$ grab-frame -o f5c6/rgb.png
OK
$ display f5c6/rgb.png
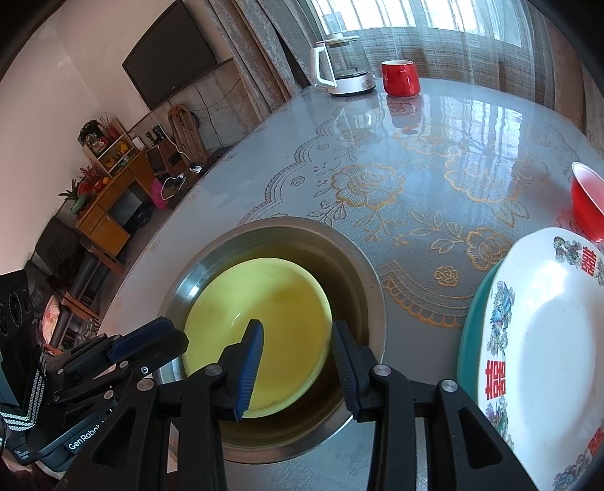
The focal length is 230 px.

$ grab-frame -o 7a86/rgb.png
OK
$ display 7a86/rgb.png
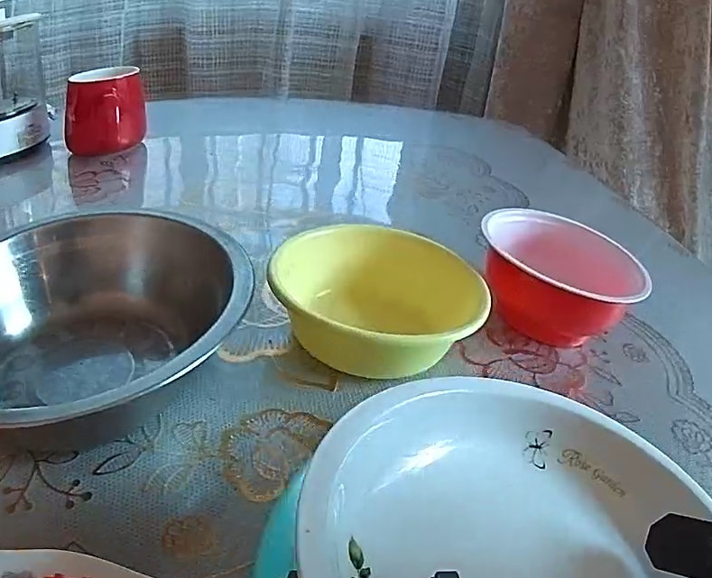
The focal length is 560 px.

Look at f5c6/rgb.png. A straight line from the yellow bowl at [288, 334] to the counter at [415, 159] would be 26.5 cm long.
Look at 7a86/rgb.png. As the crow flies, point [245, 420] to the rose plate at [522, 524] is 13.9 cm.
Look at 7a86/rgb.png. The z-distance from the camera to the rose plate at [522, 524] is 15.4 cm.
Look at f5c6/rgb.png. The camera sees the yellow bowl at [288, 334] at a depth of 17.2 cm.
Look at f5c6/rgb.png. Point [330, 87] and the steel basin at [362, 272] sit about 57.6 cm from each other.
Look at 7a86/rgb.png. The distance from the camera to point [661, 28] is 83.0 cm.
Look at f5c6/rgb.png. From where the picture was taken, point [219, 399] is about 6.6 cm away.
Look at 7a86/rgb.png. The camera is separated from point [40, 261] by 27.7 cm.
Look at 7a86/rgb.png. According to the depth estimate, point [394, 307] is 33.3 cm from the camera.
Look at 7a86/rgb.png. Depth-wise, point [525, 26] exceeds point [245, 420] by 68.2 cm.
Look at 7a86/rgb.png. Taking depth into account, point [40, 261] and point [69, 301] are 3.0 cm apart.
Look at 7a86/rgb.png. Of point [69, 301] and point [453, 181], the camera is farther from point [453, 181].
